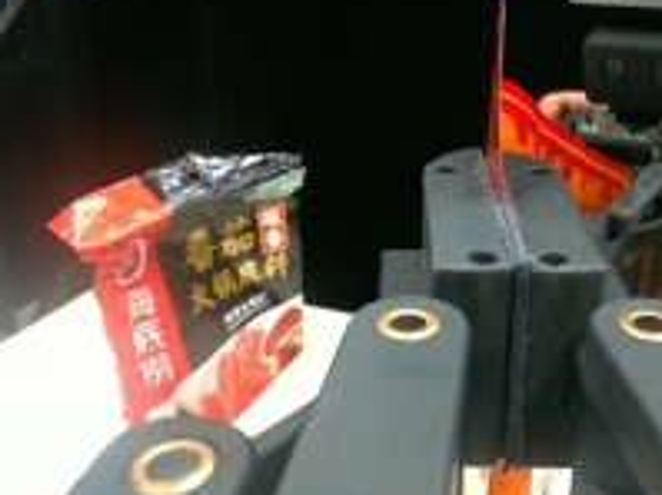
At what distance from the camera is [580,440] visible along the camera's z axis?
0.270 ft

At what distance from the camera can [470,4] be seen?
3.891 feet

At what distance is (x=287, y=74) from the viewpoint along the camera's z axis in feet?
4.552

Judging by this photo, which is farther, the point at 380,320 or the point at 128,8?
the point at 128,8

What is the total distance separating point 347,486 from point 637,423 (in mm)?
27

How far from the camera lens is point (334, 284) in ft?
4.873

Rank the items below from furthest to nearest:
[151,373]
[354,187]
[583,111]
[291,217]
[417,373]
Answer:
[354,187]
[291,217]
[151,373]
[583,111]
[417,373]

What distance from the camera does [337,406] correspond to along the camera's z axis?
0.066 metres

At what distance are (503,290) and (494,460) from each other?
0.89 inches

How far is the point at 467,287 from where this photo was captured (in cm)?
8.7

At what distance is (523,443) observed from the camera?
0.089 meters

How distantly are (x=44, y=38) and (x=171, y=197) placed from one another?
1.246 metres

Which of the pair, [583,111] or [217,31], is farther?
[217,31]

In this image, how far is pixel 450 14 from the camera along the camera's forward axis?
1.207m

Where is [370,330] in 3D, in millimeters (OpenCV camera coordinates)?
(5, 9, 78)

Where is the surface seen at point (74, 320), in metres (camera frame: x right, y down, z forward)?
(-0.228, 0.067, 0.695)

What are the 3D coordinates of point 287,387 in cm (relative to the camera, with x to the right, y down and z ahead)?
(-2.7, 9.3, 49.1)

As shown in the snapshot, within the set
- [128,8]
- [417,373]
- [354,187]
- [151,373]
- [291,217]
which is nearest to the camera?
[417,373]

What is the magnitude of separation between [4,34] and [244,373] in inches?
51.83

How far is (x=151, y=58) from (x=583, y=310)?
1543mm

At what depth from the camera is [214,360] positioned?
44.0 cm

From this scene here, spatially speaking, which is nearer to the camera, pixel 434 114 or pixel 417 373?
pixel 417 373

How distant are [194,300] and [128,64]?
1.242m
